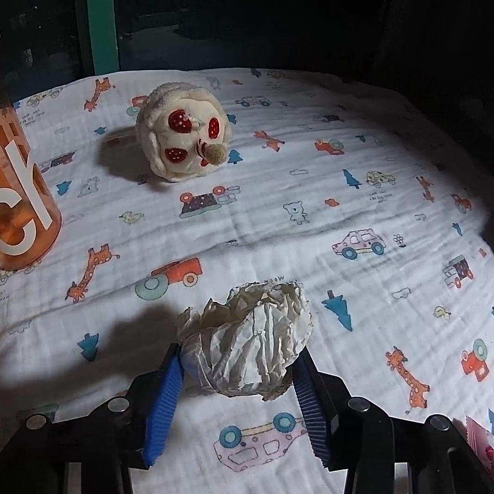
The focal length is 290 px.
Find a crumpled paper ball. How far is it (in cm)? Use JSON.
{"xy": [247, 338], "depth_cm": 10.1}
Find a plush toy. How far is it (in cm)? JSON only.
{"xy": [185, 132], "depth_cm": 19.9}
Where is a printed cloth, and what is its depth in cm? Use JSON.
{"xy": [330, 195], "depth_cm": 25.8}
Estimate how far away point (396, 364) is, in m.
0.171
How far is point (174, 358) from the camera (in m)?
0.108
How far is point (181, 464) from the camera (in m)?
0.132
